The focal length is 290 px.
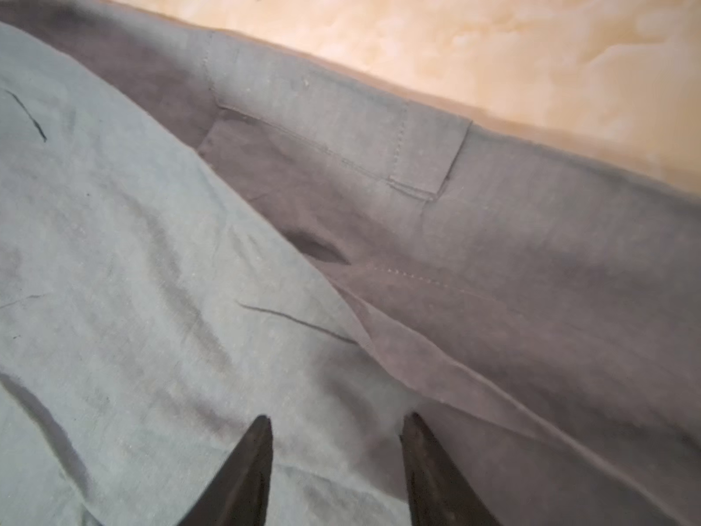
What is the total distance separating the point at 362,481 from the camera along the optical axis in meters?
0.107

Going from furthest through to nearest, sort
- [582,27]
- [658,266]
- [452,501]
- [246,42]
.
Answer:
1. [246,42]
2. [582,27]
3. [658,266]
4. [452,501]

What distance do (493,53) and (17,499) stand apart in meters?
0.357

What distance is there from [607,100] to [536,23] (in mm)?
42

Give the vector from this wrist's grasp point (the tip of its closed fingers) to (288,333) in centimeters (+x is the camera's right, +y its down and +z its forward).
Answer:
(-2.0, -2.3, 2.7)

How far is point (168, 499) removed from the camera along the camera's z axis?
138mm

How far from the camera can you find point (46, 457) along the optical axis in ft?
0.550

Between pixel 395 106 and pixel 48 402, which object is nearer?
pixel 395 106

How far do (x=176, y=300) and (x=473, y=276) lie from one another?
13.4 centimetres

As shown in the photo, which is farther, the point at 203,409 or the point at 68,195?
the point at 68,195

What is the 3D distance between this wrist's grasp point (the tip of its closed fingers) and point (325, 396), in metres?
0.021

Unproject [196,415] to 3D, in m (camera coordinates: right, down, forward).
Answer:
(-0.070, 0.064, 0.129)

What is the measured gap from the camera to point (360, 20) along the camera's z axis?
14.5cm

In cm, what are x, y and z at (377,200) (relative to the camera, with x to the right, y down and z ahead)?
(1.1, -2.5, 12.9)

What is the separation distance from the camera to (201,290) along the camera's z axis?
0.437 feet

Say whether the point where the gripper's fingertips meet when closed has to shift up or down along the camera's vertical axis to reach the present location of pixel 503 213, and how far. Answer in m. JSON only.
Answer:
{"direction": "up", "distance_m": 0.069}

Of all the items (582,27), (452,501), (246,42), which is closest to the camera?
(452,501)

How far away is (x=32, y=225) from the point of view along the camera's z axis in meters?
0.172

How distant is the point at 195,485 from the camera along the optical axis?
0.135 m

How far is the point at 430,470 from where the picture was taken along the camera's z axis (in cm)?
7.0

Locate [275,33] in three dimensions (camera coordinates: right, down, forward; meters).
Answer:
(-0.040, -0.113, 0.154)

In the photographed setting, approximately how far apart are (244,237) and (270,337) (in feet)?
0.139

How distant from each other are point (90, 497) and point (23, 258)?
5.53 inches

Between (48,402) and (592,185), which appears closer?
(592,185)

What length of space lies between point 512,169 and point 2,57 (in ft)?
0.937

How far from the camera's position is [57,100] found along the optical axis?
16.2 centimetres

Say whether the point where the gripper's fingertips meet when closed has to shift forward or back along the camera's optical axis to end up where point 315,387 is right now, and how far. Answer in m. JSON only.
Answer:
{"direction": "forward", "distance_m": 0.022}
